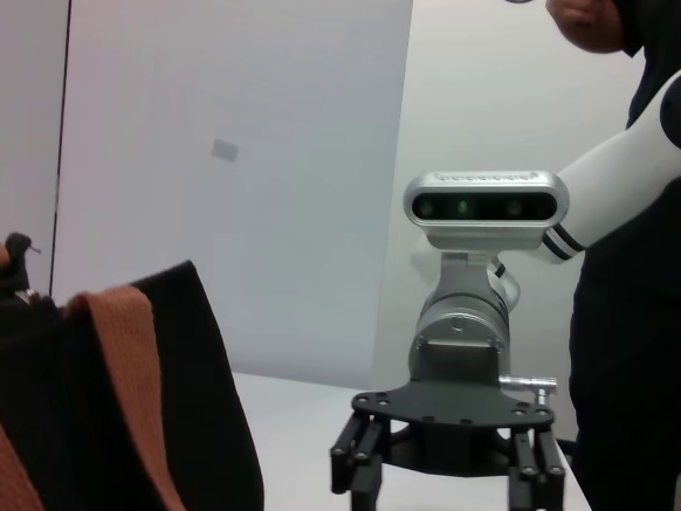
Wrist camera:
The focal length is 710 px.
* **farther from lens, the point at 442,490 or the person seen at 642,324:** the person seen at 642,324
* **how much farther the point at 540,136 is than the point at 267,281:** 838 mm
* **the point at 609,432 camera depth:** 981 mm
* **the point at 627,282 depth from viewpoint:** 927 mm
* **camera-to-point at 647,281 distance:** 902 mm
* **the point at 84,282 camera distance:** 897 mm
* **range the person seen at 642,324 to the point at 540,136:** 894 mm
